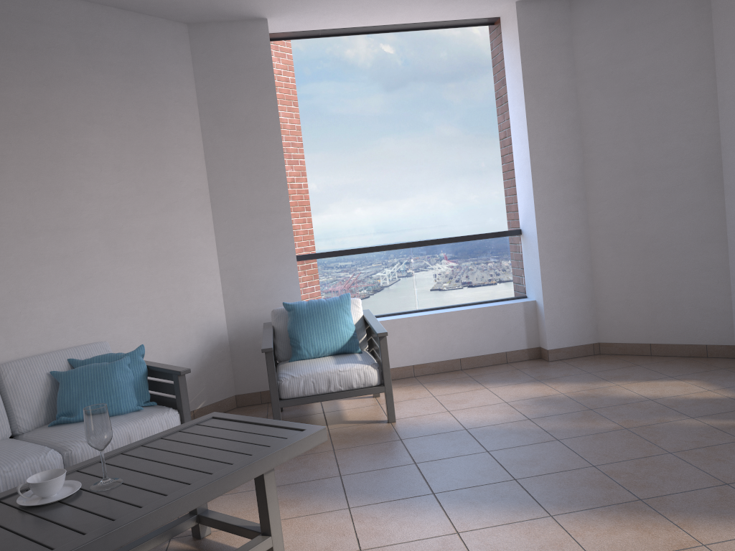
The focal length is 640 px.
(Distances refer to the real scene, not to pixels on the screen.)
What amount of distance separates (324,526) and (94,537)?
1.16 meters

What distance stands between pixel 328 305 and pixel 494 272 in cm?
175

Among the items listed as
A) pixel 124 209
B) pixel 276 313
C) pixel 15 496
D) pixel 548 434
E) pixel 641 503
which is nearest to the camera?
pixel 15 496

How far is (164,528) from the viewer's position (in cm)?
267

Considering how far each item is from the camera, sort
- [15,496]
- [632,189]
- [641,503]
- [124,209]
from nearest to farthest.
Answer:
[15,496] → [641,503] → [124,209] → [632,189]

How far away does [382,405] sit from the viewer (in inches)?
178

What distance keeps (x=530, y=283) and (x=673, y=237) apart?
45.6 inches

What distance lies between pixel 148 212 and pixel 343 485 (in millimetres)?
2342

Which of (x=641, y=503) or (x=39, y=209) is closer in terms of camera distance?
(x=641, y=503)

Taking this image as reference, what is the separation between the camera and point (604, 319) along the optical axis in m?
5.24

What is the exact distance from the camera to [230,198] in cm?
481

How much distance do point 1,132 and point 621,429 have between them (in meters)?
3.87

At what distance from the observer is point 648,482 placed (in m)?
2.84

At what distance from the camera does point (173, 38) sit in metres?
4.59

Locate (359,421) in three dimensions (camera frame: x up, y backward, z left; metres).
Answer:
(-0.97, -4.21, 0.05)

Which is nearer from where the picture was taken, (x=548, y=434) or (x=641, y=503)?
(x=641, y=503)

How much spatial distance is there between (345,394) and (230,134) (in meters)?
2.15

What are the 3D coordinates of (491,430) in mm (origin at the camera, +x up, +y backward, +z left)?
(-914, -3742, -728)

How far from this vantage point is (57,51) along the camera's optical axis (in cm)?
390

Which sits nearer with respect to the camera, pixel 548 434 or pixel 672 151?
pixel 548 434

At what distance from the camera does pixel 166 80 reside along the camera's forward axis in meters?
4.52

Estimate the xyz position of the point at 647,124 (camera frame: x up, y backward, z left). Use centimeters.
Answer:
(115, -486, -214)

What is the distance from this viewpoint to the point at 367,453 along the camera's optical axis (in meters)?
3.60
